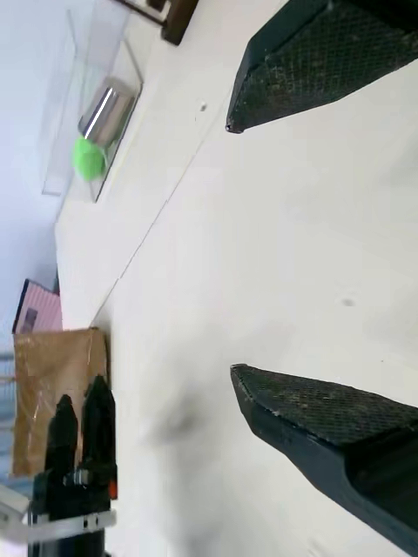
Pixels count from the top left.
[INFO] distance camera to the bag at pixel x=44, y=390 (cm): 48.0
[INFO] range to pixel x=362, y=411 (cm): 6.9
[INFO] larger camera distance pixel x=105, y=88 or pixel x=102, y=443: pixel x=105, y=88
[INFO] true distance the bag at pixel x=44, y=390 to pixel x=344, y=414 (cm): 50.3
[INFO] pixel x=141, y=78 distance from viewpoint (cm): 49.0
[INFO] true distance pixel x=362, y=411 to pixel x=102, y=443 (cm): 25.2
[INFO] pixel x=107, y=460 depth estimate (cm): 26.6
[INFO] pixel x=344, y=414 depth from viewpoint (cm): 6.7
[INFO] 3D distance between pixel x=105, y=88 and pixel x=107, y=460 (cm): 48.4
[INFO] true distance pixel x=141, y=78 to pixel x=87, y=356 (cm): 41.1
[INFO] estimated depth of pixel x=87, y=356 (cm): 50.1
